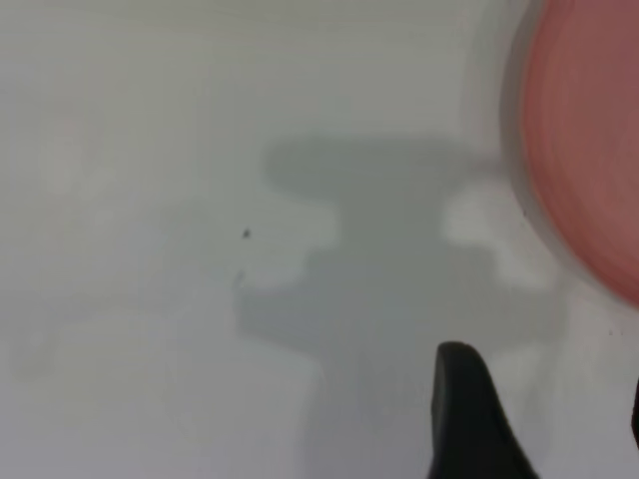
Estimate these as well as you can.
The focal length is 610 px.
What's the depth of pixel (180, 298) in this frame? 31.0 cm, roughly.
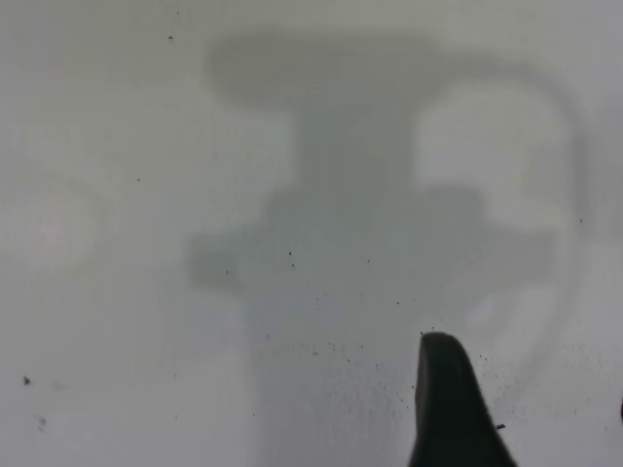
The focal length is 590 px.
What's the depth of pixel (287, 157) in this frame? 25.1 cm, roughly.
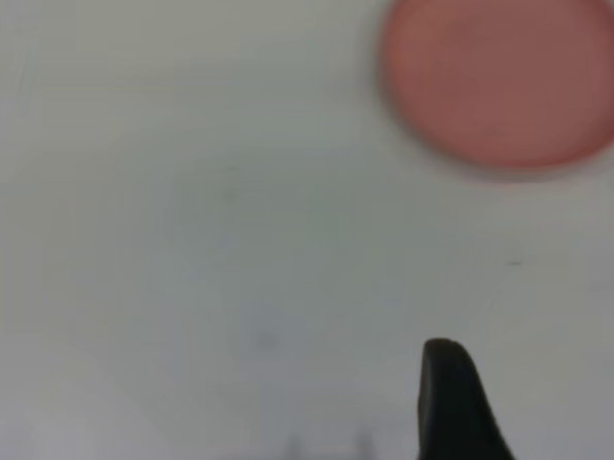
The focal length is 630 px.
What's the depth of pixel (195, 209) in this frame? 46.4 cm, roughly.
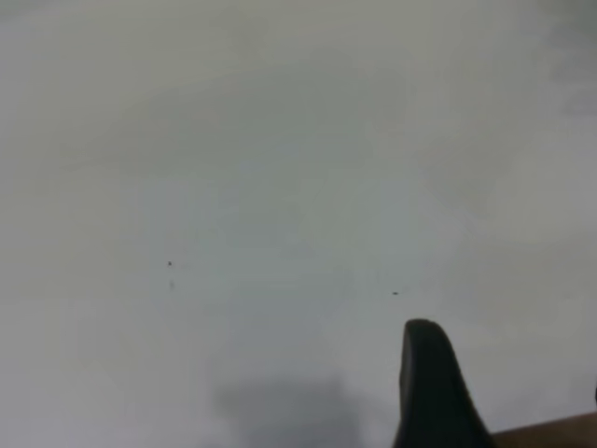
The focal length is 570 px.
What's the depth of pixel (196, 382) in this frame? 51.3 cm, roughly.
